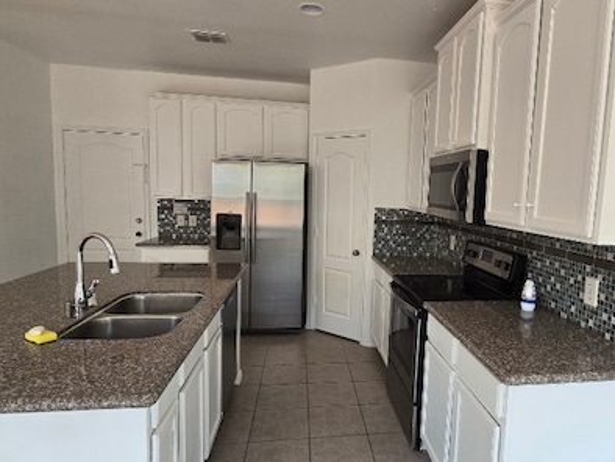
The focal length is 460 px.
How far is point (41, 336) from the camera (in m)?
1.552
